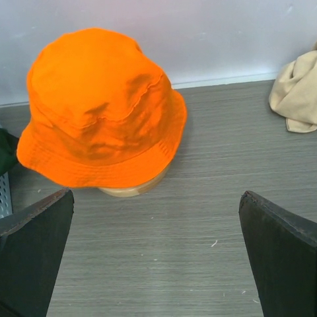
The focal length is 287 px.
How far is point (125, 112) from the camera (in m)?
0.319
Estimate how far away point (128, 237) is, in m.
0.439
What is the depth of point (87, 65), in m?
0.304
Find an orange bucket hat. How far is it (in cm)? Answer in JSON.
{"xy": [102, 109], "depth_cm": 30.7}
